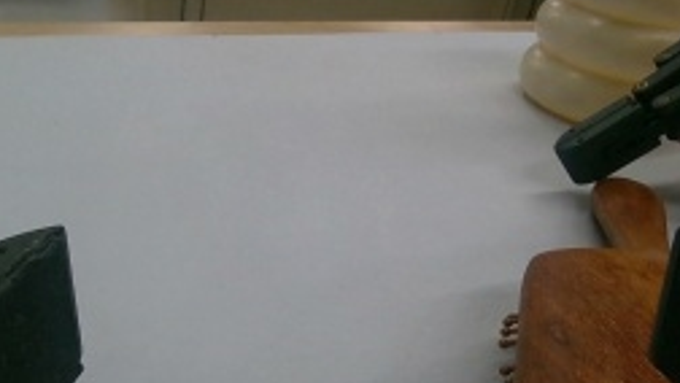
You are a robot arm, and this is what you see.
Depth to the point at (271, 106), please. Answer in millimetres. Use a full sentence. In camera coordinates, the point at (271, 106) has a depth of 330 mm.
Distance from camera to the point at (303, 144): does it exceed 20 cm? Yes
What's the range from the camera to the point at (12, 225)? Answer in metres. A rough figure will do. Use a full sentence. From the viewpoint of this photo, the point at (12, 225) is 0.20 m away.
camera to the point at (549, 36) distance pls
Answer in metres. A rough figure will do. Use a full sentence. Relative to the camera, the point at (549, 36) sits at a depth of 0.38 m.
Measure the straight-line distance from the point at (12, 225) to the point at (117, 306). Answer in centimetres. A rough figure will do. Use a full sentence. The 3D distance between the point at (12, 225) and the point at (117, 306) comes to 6 cm.
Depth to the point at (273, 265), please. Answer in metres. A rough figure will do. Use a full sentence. The range from the camera to the point at (273, 265) is 0.21 m.
